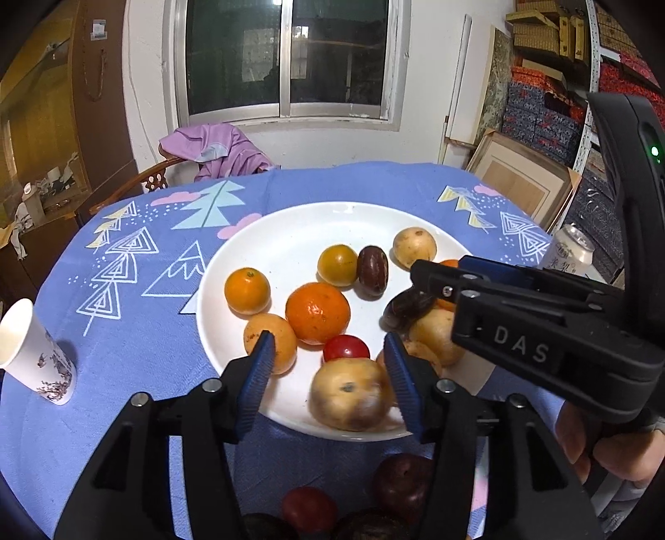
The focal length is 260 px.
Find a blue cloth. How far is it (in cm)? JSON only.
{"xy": [137, 353], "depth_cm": 17.1}
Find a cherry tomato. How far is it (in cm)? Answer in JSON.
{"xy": [346, 348], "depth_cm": 15.5}
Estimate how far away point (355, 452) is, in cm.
13.5
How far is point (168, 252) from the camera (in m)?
0.270
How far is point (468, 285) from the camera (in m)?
0.097
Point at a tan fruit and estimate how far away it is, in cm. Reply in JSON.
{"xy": [348, 399], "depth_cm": 11.5}
